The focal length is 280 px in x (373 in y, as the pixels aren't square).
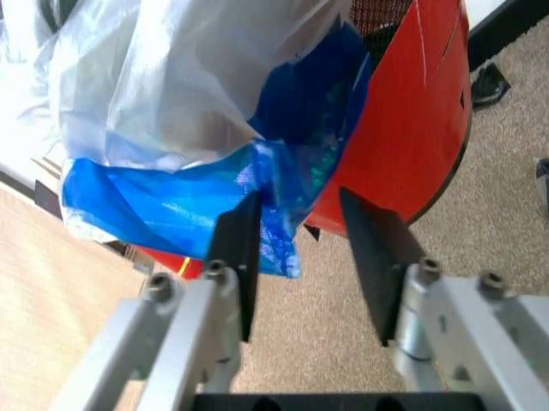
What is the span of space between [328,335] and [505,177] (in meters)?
0.306

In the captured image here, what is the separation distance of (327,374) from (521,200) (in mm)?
319

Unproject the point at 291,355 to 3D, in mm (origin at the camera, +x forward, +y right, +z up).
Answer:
(534, 37, -214)

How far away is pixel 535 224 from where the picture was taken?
30.3cm

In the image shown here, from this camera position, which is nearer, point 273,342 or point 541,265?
point 541,265

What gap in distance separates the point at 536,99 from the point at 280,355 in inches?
19.81

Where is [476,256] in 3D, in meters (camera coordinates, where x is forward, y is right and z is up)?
(0.337, 0.251, -0.044)

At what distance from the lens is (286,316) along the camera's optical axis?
0.594 metres

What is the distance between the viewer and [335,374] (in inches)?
17.19

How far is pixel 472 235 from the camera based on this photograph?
35.0 cm

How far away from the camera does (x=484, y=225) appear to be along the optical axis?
13.54 inches

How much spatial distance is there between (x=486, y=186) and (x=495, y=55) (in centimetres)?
17.3

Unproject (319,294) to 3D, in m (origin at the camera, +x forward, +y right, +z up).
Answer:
(0.542, 0.093, -0.126)

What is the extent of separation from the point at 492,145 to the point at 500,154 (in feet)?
0.054

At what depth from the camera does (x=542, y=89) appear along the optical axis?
0.349m

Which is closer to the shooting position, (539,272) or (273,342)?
(539,272)

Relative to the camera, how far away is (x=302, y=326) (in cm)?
54.3

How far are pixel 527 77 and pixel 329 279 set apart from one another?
1.210 feet

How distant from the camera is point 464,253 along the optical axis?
34.9 cm

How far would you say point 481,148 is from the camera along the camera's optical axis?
38.4 centimetres
